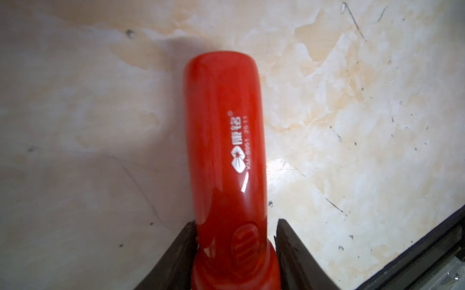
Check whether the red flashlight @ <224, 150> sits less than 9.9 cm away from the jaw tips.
Yes.
